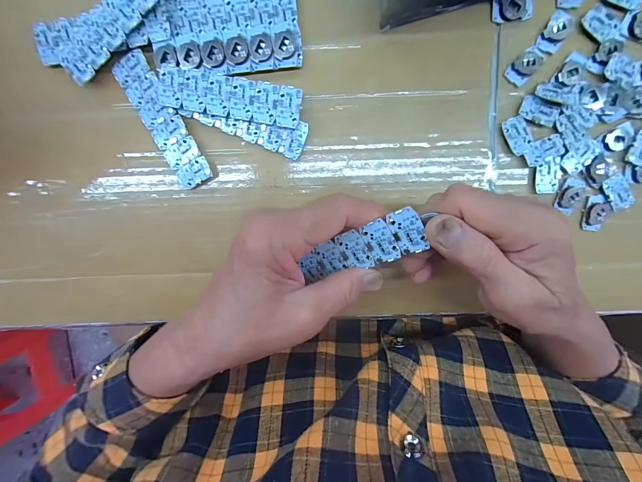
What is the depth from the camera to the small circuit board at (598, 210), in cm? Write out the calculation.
Edges: (597, 194), (597, 231)
Physical size parallel to the image plane ≈ 3.1 cm
Size in pixels = 231 - 194 = 37 px
Focal length ≈ 280 px
Distance from the camera = focal length · physical size / size in pixels = 280 · 3.1 / 37 = 23.5 cm
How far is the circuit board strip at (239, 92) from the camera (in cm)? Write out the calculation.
Edges: (158, 83), (301, 108)
Physical size parallel to the image plane ≈ 11.1 cm
Size in pixels = √((301 - 158)² + (108 - 83)²) = 145 px
Distance from the camera = focal length · physical size / size in pixels = 280 · 11.1 / 145 = 21.4 cm
